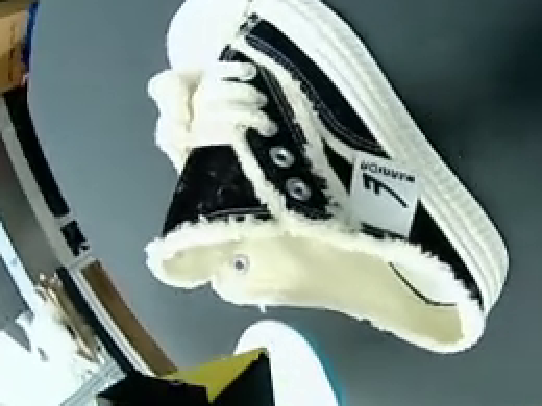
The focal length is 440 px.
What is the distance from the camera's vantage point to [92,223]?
0.674 meters

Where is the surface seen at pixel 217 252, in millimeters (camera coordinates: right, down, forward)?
(-28, 25, 221)

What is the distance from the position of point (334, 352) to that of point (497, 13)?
0.996ft

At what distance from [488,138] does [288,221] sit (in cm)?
11.3

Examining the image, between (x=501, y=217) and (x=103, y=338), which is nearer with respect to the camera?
(x=501, y=217)

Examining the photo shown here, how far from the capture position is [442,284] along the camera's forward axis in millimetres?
199

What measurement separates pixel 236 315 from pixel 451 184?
30.3 centimetres

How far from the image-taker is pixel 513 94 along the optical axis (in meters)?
0.178

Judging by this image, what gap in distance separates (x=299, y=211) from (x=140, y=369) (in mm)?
1282

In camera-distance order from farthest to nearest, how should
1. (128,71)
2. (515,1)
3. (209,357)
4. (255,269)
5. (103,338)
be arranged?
1. (103,338)
2. (209,357)
3. (128,71)
4. (255,269)
5. (515,1)

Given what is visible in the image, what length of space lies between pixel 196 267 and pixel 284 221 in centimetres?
6.6

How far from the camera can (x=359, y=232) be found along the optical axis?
7.01 inches

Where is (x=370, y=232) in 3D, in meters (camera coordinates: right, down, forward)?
(0.042, 0.013, 0.183)

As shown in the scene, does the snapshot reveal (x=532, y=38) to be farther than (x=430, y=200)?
No

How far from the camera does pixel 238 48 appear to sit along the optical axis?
0.209m

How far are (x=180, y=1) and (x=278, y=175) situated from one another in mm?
214

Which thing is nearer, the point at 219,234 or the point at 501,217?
the point at 219,234

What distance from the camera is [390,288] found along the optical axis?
24.2 centimetres

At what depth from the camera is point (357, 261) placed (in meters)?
0.246

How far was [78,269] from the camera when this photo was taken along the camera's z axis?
1303 mm

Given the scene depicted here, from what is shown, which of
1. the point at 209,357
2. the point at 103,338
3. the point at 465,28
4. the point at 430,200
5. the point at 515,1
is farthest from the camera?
the point at 103,338

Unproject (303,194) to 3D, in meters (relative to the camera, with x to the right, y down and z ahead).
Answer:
(0.013, -0.003, 0.176)

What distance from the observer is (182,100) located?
23.1 centimetres
